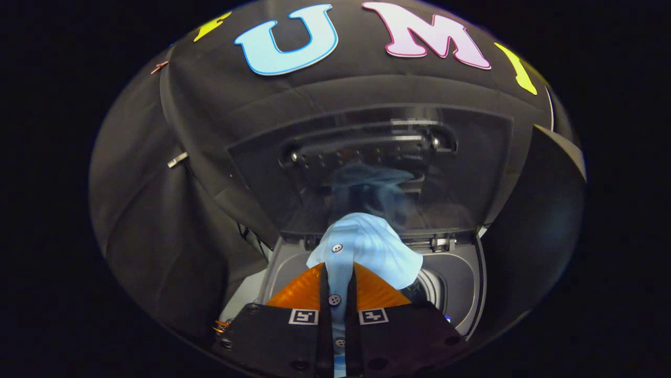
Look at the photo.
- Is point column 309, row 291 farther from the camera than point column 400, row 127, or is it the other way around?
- Probably point column 400, row 127.
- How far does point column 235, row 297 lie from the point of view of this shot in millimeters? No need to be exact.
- Roughly 717 mm from the viewpoint.
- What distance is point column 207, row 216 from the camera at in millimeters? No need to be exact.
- Roughly 691 mm from the viewpoint.
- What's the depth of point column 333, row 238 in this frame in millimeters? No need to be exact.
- It's roughly 159 mm from the lens.
